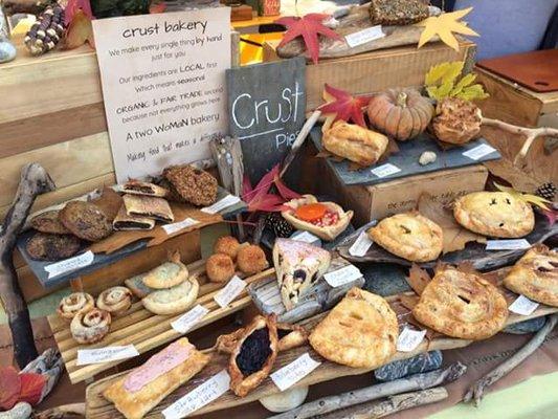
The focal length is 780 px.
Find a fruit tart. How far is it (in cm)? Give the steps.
Location: (317, 217)
Edge pixels: (283, 211), (348, 224)
Span in pixels = sqrt((348 - 283)^2 + (224 - 211)^2) = 66 px
True span ≈ 12.1 cm
Depth = focal length * true span / span in pixels = 780 * 12.1 / 66 = 143.0 cm
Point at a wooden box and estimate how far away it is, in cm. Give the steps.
Location: (375, 68)
Edge pixels: (264, 60), (473, 56)
Span in pixels = sqrt((473 - 264)^2 + (60 - 56)^2) = 209 px
True span ≈ 41.9 cm
Depth = focal length * true span / span in pixels = 780 * 41.9 / 209 = 156.4 cm
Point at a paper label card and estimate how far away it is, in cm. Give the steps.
Location: (164, 87)
Edge pixels: (146, 175), (179, 12)
Span in pixels = sqrt((179 - 146)^2 + (175 - 12)^2) = 166 px
True span ≈ 29.3 cm
Depth = focal length * true span / span in pixels = 780 * 29.3 / 166 = 137.7 cm
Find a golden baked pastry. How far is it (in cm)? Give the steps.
Location: (462, 305)
Edge pixels: (421, 294), (507, 316)
Span in pixels = sqrt((507 - 421)^2 + (316 - 294)^2) = 89 px
True span ≈ 14.0 cm
Depth = focal length * true span / span in pixels = 780 * 14.0 / 89 = 122.7 cm
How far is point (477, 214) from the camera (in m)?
1.403
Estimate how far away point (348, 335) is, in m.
1.175
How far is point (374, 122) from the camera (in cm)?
148.6
